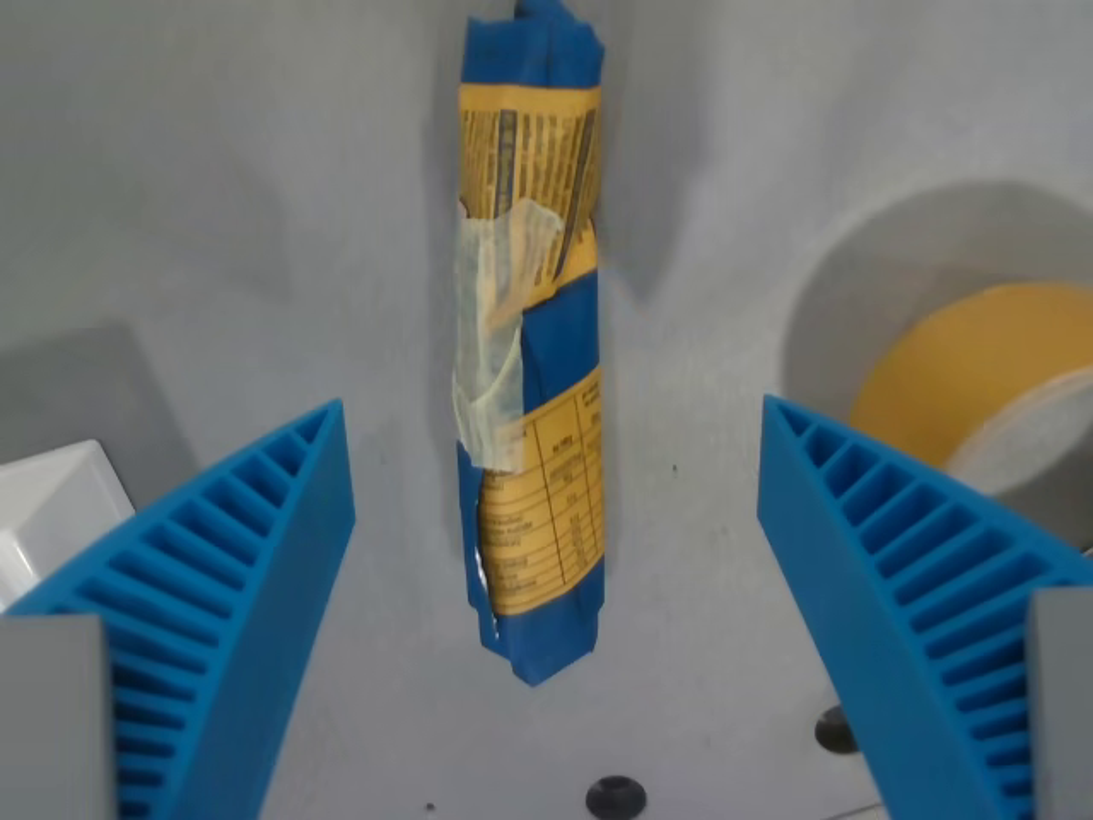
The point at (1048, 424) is 0.00 meters above the table.
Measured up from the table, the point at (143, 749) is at 0.17 meters.
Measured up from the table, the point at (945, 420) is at 0.04 meters.
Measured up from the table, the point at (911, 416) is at 0.03 meters.
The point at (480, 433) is 0.04 meters above the table.
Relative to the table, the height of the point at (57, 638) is 0.17 meters.
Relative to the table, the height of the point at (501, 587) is 0.04 meters.
